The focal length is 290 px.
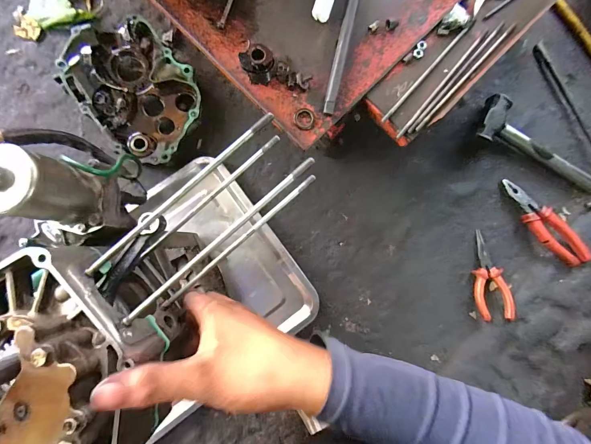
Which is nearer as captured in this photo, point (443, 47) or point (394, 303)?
point (443, 47)

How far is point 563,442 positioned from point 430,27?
462 mm

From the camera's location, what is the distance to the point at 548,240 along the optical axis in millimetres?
522

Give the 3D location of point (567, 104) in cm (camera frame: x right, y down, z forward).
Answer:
(53.3, -23.1, 56.7)

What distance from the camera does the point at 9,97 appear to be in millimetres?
514

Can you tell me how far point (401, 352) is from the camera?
1.679ft

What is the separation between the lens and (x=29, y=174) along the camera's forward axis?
19.7cm

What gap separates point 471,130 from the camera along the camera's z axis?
52.5 centimetres

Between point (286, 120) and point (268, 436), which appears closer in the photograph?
point (286, 120)

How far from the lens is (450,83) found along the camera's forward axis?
387 mm

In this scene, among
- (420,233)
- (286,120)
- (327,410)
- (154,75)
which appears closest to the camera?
(327,410)

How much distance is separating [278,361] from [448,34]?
0.46 metres

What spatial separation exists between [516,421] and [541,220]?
43.4cm

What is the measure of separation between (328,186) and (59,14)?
1.891 ft

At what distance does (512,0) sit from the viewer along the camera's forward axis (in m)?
0.40

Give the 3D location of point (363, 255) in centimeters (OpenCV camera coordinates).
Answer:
(12.6, 6.3, 53.3)

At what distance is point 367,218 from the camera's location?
54.3 centimetres

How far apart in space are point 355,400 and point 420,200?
44.3cm

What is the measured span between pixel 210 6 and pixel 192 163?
0.24m

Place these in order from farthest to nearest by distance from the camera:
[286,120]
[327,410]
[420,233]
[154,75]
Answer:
[420,233] > [154,75] > [286,120] > [327,410]

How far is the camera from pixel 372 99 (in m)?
0.39

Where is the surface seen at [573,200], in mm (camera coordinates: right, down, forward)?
(551, -43, 572)

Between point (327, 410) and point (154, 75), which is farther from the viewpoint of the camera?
point (154, 75)
